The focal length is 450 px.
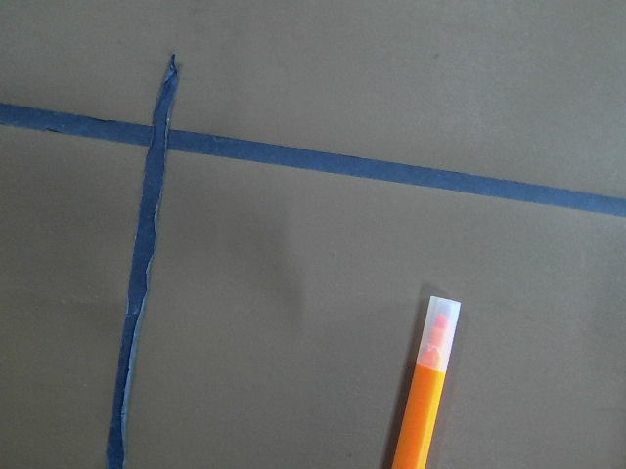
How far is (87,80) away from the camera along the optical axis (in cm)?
21.3

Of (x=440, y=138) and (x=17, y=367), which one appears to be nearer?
(x=17, y=367)

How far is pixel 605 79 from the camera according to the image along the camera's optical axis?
25.6cm

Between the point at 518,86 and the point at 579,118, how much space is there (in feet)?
0.13

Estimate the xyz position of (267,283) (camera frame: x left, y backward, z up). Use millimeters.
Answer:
(23, -224, -23)

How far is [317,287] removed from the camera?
22.8cm

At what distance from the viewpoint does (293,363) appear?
0.738ft

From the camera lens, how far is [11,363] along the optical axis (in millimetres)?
205

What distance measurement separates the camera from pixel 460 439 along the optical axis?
0.24 m

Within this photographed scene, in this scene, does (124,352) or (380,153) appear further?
(380,153)

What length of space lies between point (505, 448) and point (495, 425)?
0.01 meters

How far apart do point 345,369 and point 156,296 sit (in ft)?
0.33

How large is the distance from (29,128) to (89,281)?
0.08 meters

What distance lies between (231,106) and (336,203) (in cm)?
7.1

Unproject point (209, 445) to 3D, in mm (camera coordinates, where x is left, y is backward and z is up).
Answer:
(50, -217, -100)

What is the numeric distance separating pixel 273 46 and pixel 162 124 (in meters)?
0.07

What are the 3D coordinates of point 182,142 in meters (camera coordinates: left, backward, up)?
(0.063, -0.219, 0.046)

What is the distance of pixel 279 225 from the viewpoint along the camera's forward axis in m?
0.23

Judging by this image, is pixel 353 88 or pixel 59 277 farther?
pixel 353 88

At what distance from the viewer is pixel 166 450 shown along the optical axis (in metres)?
0.21

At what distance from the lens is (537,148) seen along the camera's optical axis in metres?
0.25
